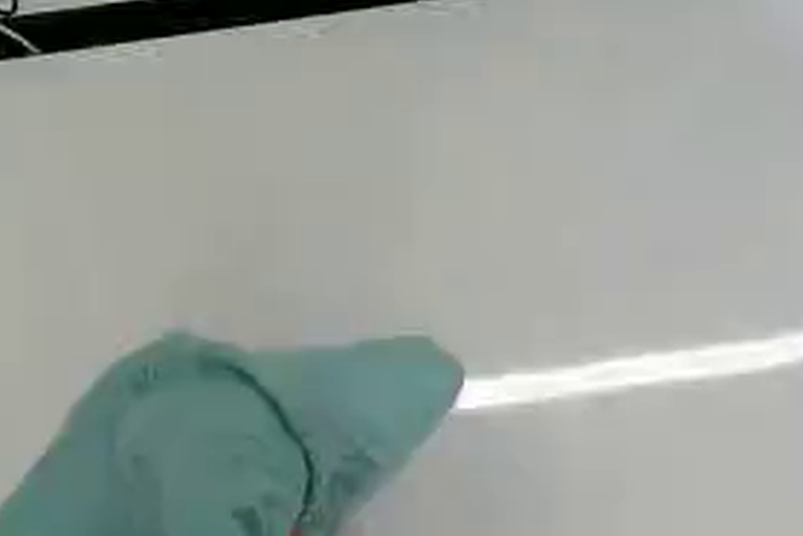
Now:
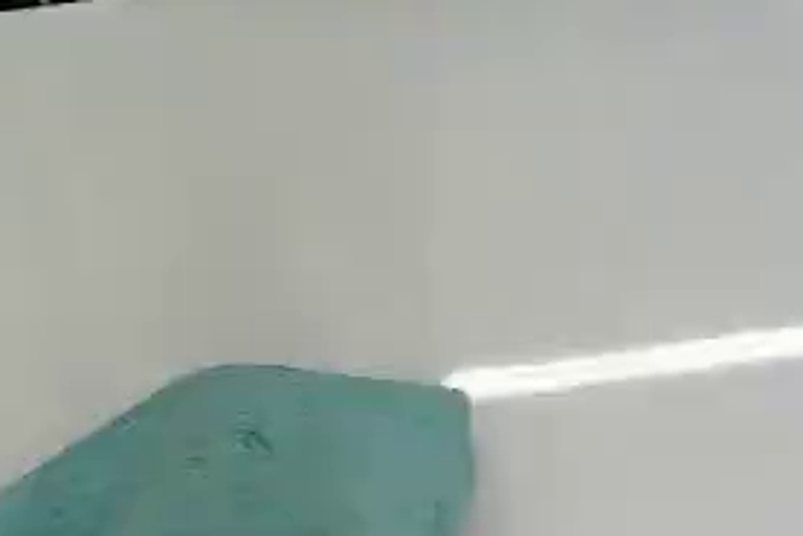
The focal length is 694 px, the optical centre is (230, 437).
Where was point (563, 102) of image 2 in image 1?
[569, 158]
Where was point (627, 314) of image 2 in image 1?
[637, 385]
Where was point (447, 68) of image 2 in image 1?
[449, 121]
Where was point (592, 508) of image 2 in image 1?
out of view
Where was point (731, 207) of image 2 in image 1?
[744, 269]
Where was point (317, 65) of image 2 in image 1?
[314, 118]
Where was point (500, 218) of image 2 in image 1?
[504, 282]
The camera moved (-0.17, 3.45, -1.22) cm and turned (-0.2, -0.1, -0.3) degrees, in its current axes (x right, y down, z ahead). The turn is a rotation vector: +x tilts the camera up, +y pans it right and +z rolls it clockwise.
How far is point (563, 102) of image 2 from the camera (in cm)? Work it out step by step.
Match in image 1: (569, 158)
Lens distortion: small
Corrected for the turn = (569, 158) rotated by (0.2, 0.1, 0.3) degrees = (572, 157)
Disparity in y = 157 - 102 = 55 px
Pixels from centre = 157 - 437 = -280 px
Depth = (focal length × move down - pixels from centre × move ahead) / disparity = (694 × 3.45 - (-280) × (-1.22)) / 55 = (2394.3 - 341.6) / 55 = 2052.7 / 55 = 37.3 cm
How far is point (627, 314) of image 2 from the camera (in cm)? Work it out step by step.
Match in image 1: (637, 385)
Lens distortion: small
Corrected for the turn = (637, 385) rotated by (0.2, 0.1, 0.3) degrees = (639, 385)
Disparity in y = 385 - 314 = 71 px
Pixels from centre = 385 - 437 = -52 px
Depth = (focal length × move down - pixels from centre × move ahead) / disparity = (694 × 3.45 - (-52) × (-1.22)) / 71 = (2394.3 - 63.44) / 71 = 2330.86 / 71 = 32.8 cm
